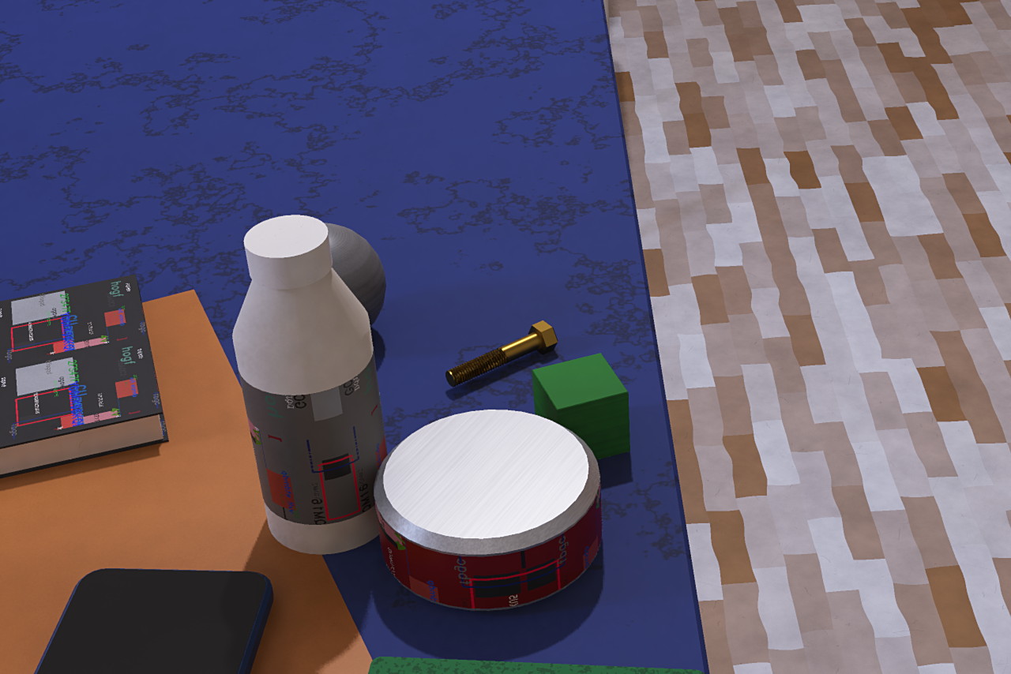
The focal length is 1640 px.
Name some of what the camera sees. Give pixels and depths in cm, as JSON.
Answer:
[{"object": "bolt", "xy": [505, 353], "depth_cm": 72.2}, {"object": "cube", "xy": [585, 402], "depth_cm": 65.1}]

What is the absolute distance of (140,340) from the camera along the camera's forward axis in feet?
2.421

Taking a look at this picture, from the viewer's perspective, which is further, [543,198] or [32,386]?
[543,198]

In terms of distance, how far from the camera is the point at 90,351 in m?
0.733

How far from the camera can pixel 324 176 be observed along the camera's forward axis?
0.892m

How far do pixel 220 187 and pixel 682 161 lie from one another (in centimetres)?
173.2

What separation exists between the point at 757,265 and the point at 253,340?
1.759 metres

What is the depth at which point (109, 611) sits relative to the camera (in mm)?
601

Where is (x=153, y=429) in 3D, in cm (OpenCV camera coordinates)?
(-15.0, 3.9, 69.6)

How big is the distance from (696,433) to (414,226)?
3.880ft

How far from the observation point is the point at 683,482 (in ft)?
6.235

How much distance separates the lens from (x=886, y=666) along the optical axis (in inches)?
64.51

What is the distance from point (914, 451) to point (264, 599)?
56.53 inches

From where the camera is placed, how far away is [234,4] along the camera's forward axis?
110.9 centimetres

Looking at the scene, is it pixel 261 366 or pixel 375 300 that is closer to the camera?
pixel 261 366

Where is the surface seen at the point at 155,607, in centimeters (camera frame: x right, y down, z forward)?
(-12.8, 9.9, 60.1)

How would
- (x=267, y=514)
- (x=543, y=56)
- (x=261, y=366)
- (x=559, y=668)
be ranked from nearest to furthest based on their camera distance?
(x=559, y=668) → (x=261, y=366) → (x=267, y=514) → (x=543, y=56)

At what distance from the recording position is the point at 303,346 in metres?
0.582
